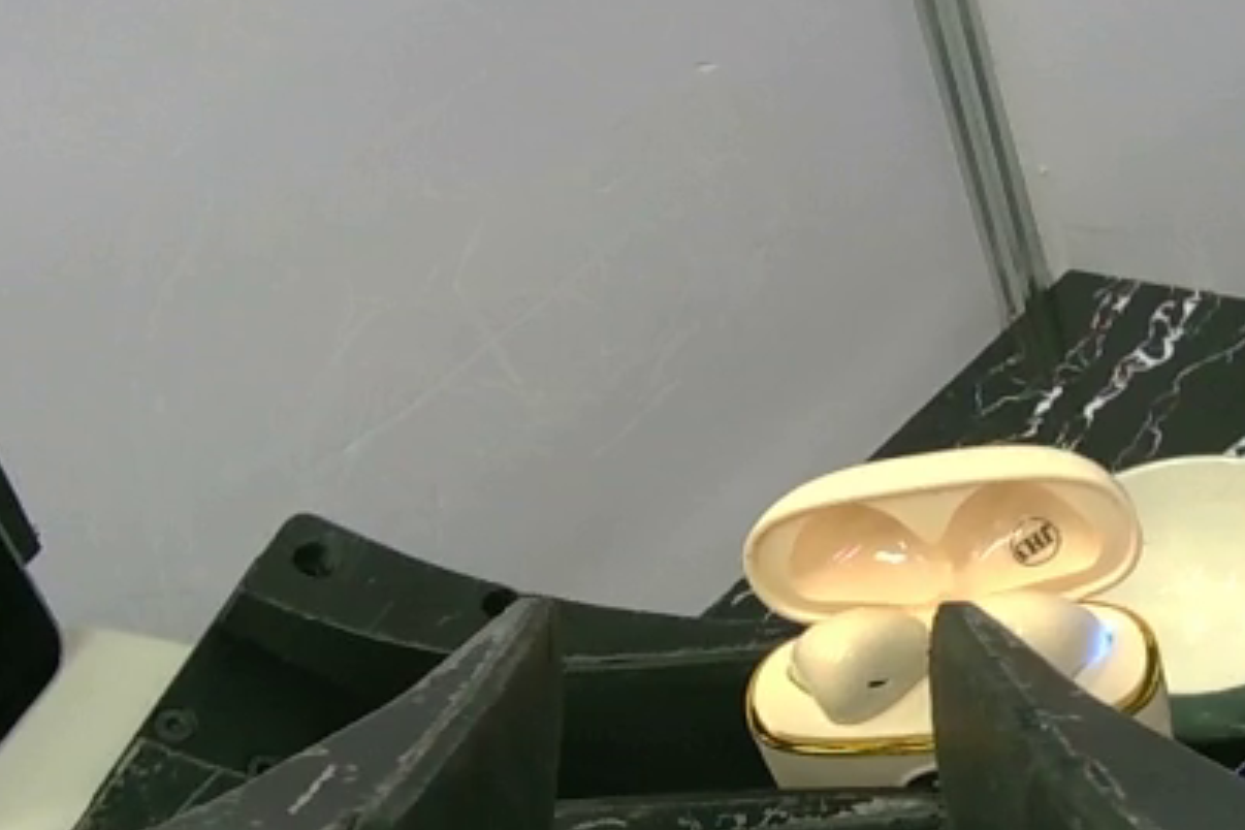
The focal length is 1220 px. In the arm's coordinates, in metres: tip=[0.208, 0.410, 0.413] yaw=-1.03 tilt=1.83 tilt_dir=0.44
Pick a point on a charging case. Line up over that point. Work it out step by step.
Charging case: at (915, 534)
Spot straight below the gripper: (783, 714)
Offset right in the image ≈ 0.023 m
Offset up in the image ≈ 0.013 m
Image right, in the arm's axes = (cos(yaw), sin(yaw)) = (cos(-1.03), sin(-1.03)) = (0.515, -0.857)
Image up, in the arm's axes = (-sin(yaw), cos(yaw)) = (0.857, 0.515)
Move = offset right · image right + offset up · image up = 0.023 · (0.515, -0.857) + 0.013 · (0.857, 0.515) = (0.023, -0.013) m
Goal = tip + move = (0.208, 0.410) + (0.023, -0.013) = (0.231, 0.397) m
Distance to move = √(0.023² + (-0.013)²) = 0.026 m
Lined up before moving (within 0.02 m)? 0.026 ≥ 0.02, so no
